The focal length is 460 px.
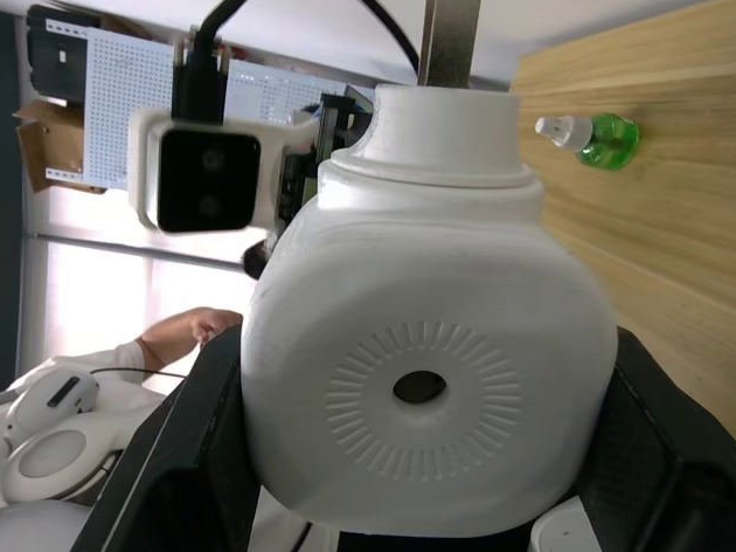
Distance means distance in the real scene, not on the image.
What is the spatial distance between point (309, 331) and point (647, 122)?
41.3cm

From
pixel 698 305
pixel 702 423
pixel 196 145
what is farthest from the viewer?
pixel 698 305

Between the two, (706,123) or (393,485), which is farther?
(706,123)

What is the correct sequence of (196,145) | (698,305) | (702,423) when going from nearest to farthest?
(702,423), (196,145), (698,305)

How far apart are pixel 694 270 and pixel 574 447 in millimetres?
300

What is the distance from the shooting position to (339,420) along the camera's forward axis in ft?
0.231

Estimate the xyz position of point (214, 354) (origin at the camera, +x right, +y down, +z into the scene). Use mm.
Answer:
(-26, 14, 78)

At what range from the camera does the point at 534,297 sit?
0.208 feet

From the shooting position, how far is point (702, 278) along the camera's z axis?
29.8 centimetres

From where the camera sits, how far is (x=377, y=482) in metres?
0.076

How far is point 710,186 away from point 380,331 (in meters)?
0.340

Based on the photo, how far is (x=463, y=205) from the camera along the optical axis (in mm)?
65

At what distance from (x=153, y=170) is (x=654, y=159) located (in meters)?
0.364

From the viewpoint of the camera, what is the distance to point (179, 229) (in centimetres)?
17.8

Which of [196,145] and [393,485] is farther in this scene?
[196,145]

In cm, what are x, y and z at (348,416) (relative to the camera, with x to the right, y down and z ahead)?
(-0.3, 2.2, 7.0)

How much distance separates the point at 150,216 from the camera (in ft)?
0.581

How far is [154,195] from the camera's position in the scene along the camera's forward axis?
0.172m

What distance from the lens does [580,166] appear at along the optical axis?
1.484 ft

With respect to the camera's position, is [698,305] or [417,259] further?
[698,305]

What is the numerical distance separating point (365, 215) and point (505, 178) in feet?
0.070

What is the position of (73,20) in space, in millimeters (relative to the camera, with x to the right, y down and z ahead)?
(-736, -638, 1127)

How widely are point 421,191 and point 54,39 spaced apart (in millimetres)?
1456
